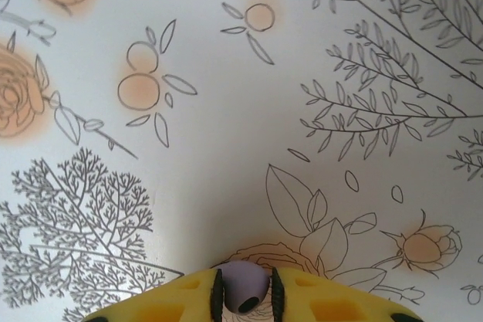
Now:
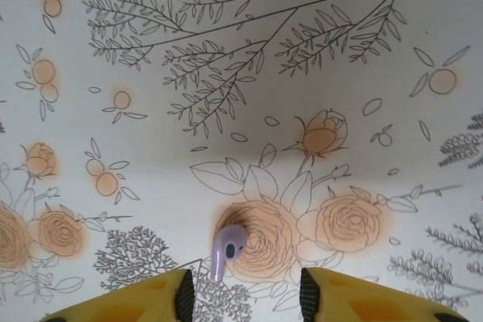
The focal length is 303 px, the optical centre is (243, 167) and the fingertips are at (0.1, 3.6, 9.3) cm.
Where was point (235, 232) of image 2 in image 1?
[255, 276]
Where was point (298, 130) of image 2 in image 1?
[412, 225]
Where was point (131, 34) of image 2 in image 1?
out of view
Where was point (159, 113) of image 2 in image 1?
[290, 76]
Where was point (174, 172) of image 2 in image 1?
[244, 154]
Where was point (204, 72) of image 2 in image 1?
[380, 83]
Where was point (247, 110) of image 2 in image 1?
[385, 162]
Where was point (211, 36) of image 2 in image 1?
[421, 55]
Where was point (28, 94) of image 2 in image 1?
out of view
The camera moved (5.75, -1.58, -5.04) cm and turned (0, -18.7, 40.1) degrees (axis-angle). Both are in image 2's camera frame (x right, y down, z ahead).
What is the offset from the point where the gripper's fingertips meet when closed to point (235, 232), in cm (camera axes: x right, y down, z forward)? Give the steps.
Same point in image 1: (255, 276)
Lens distortion: small
Without the rotation = (255, 276) rotated by (0, 18.7, -40.1) degrees = (429, 215)
Disparity in x = 429 − 235 = 194 px
Pixels from centre = 429 − 243 = 186 px
Depth = (focal length × move right − pixels from centre × move ahead) / disparity = (303 × 5.75 − 186 × (-5.04)) / 194 = (1742.25 − (-937.44)) / 194 = 2679.69 / 194 = 13.8 cm
Right of the camera = (x − centre x) × depth / focal length = (235 − 243) × 13.8 / 303 = -0.4 cm
Down from the camera = (y − centre y) × depth / focal length = (232 − 167) × 13.8 / 303 = 3.0 cm
Offset = (right, down, depth) − fingertips = (-0.4, 3.0, 13.8) − (0.1, 3.6, 9.3) = (-0.5, -0.6, 4.5) cm
Between the fingers? no
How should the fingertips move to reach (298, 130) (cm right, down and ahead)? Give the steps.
Same point in image 1: (412, 225)
Lens distortion: small
Without the rotation = (412, 225) rotated by (0, 18.7, -40.1) degrees = (566, 42)
Disparity in x = 566 − 298 = 268 px
Pixels from centre = 566 − 243 = 323 px
Depth = (focal length × move right − pixels from centre × move ahead) / disparity = (303 × 5.75 − 323 × (-5.04)) / 268 = (1742.25 − (-1627.92)) / 268 = 3370.17 / 268 = 12.6 cm
Right of the camera = (x − centre x) × depth / focal length = (298 − 243) × 12.6 / 303 = 2.3 cm
Down from the camera = (y − centre y) × depth / focal length = (130 − 167) × 12.6 / 303 = -1.5 cm
Offset = (right, down, depth) − fingertips = (2.3, -1.5, 12.6) − (0.1, 3.6, 9.3) = (2.2, -5.1, 3.3) cm
Between the fingers? no
